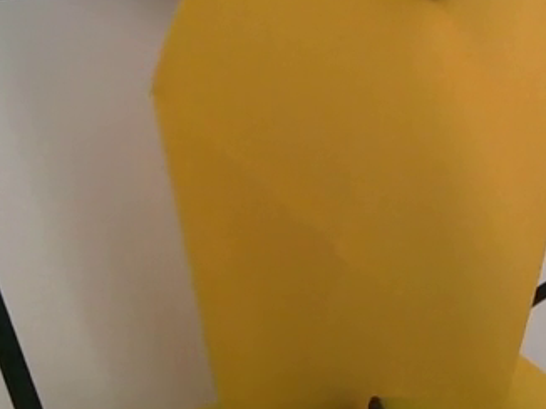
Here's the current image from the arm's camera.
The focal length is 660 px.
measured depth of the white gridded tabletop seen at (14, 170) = 11.7 cm.
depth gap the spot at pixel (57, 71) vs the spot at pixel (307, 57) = 3.9 cm.
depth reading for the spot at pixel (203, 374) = 12.3 cm.
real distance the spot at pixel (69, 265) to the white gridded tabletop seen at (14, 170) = 1.9 cm.
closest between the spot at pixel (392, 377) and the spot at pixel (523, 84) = The spot at pixel (392, 377).
